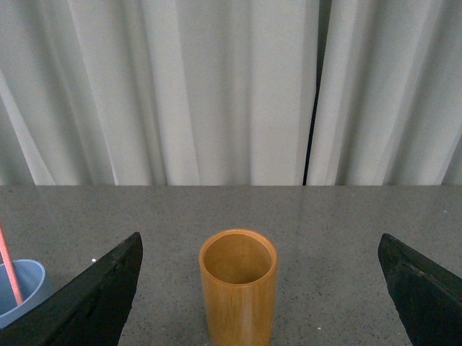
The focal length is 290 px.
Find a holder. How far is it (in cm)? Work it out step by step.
Location: (238, 287)
Edge pixels: (202, 287), (276, 287)
Span in the image = 276 − 202 = 74 px
Real span ≈ 7.8 cm
Distance = focal length × real span / span in the image = 290 × 7.8 / 74 = 30.6 cm
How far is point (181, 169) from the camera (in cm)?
65.8
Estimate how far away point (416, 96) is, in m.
0.599
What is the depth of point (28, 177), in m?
0.703
